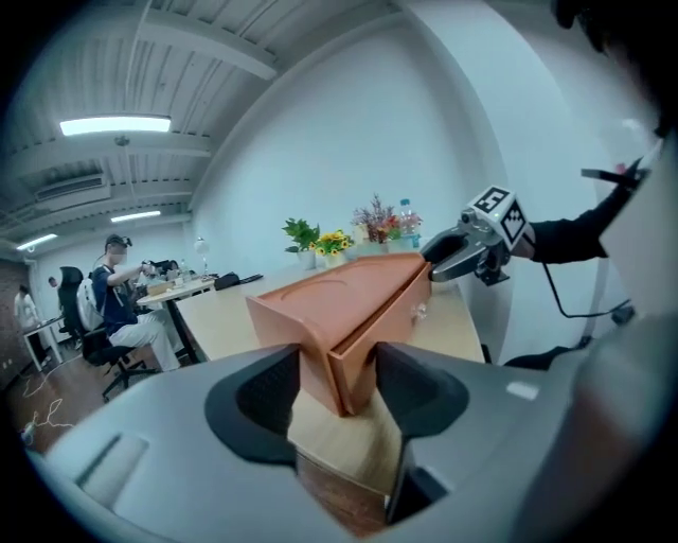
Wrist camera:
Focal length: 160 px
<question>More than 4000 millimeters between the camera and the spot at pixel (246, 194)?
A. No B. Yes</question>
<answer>A</answer>
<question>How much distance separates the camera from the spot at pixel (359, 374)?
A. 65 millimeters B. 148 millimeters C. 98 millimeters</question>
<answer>C</answer>
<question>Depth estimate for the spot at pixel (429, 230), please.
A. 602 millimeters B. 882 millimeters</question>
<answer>B</answer>
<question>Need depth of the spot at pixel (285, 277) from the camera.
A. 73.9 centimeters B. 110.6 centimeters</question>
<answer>A</answer>
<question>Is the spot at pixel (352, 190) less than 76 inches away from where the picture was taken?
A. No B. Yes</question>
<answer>B</answer>
